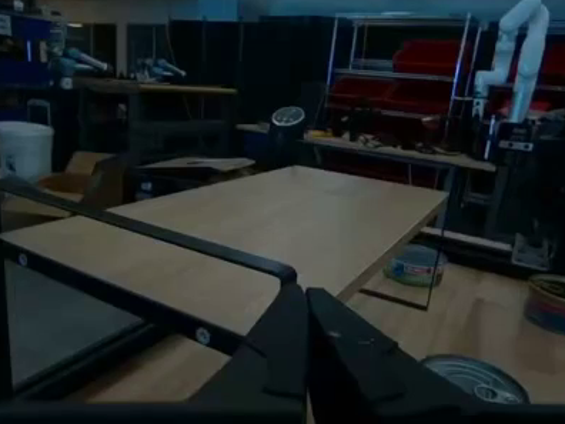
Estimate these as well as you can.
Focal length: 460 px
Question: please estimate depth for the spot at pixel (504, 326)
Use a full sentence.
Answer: From the lens, the spot at pixel (504, 326) is about 1.8 feet away.

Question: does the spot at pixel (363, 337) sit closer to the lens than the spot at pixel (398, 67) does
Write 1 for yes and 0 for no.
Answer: 1

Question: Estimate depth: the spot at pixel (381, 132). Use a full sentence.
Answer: From the viewpoint of this photo, the spot at pixel (381, 132) is 10.6 feet away.

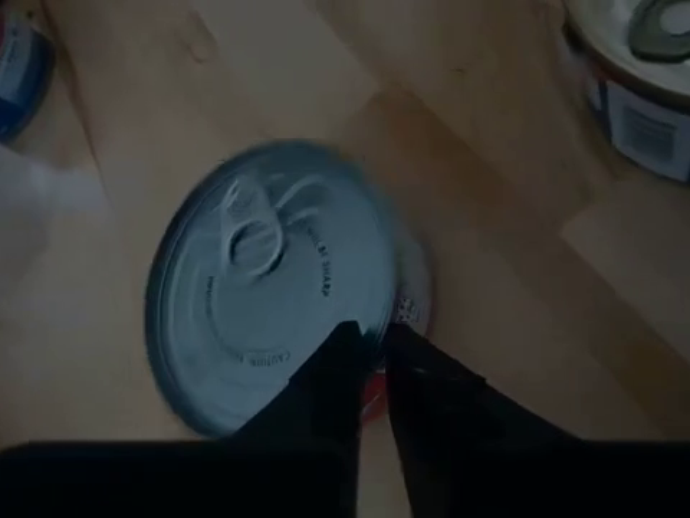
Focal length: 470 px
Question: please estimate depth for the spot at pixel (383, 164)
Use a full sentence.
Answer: From the lens, the spot at pixel (383, 164) is about 0.5 feet away.

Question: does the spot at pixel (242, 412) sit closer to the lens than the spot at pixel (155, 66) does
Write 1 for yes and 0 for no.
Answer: 1

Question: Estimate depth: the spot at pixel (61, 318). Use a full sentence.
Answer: From the viewpoint of this photo, the spot at pixel (61, 318) is 0.7 feet away.

